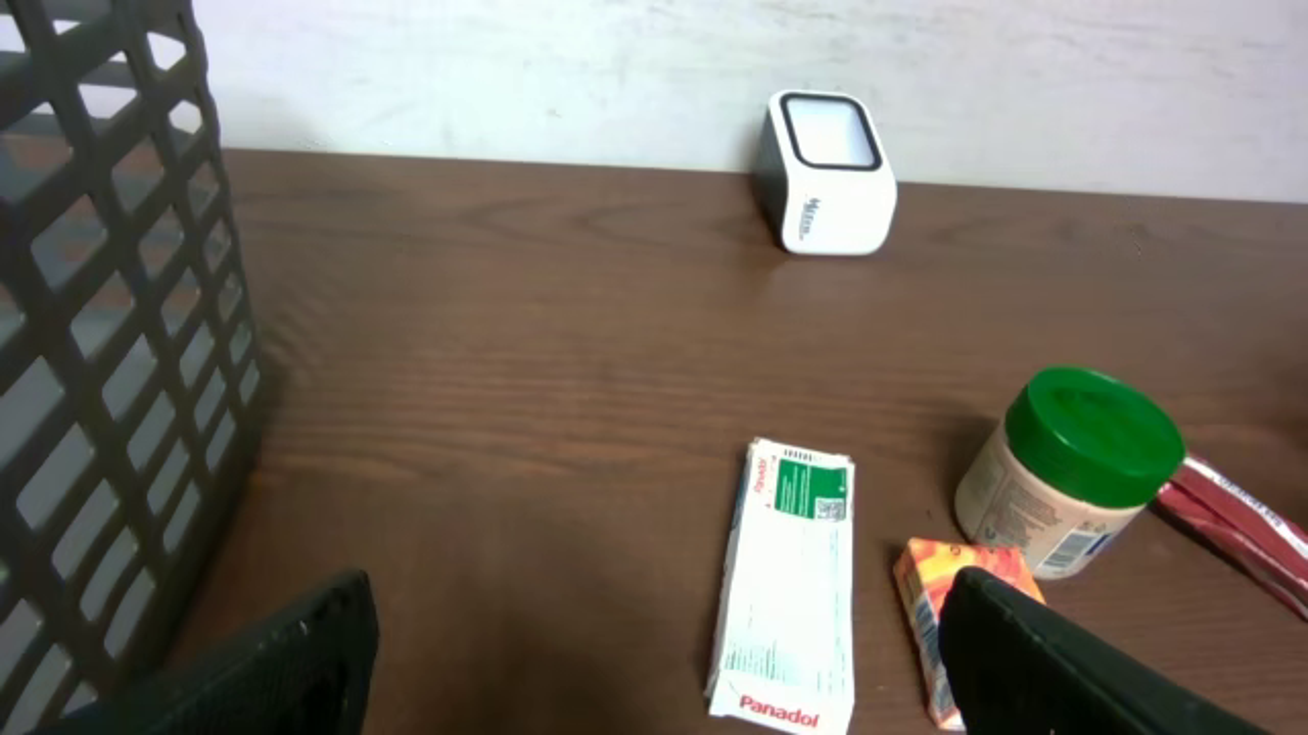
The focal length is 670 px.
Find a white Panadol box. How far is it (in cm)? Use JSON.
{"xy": [783, 650], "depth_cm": 25.5}
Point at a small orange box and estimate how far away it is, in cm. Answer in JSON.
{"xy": [932, 560], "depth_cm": 28.7}
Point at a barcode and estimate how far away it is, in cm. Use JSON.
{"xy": [1069, 552], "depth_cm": 29.6}
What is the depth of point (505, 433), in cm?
35.3
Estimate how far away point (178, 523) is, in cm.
23.7
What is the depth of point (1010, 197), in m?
0.658
